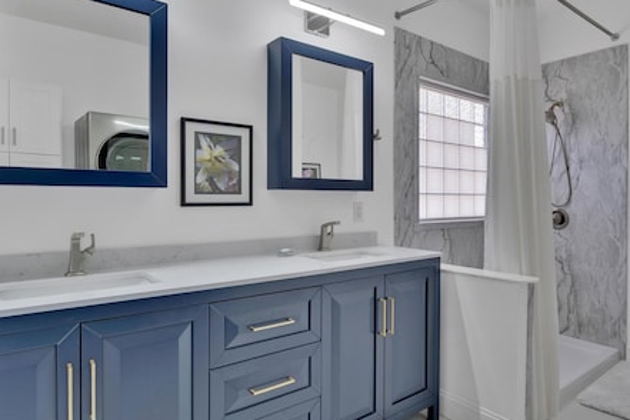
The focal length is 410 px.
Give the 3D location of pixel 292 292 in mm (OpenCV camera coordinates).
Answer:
(-83, 335, 1728)

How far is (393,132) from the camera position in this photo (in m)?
2.76

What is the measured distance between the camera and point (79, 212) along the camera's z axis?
1800 millimetres

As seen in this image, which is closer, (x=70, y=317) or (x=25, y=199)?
(x=70, y=317)

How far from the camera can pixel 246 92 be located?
7.17ft

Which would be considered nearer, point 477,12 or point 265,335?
point 265,335

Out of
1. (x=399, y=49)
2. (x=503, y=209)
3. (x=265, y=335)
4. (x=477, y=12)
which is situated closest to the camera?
(x=265, y=335)

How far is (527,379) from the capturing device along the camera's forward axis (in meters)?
2.06

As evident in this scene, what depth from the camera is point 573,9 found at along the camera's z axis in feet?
7.62

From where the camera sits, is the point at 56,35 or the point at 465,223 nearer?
the point at 56,35

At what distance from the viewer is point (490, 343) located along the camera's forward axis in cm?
205

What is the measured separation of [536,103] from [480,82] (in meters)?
1.31

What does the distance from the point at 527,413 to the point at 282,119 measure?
2016 millimetres

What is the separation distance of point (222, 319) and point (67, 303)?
0.48 meters

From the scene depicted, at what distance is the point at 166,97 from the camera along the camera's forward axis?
6.36ft

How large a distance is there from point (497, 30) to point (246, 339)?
6.68ft

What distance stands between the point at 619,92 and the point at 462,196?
4.74ft

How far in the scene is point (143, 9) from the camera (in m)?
1.87

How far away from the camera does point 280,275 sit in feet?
5.51

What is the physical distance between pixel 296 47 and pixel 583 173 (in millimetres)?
2552

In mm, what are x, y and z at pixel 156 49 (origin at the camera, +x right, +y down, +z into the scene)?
(-684, -711, 1905)

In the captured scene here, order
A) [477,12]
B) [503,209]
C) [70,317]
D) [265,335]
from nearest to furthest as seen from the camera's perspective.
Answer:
[70,317] → [265,335] → [503,209] → [477,12]

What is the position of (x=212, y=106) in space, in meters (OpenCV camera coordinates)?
(-0.49, -0.51, 2.09)
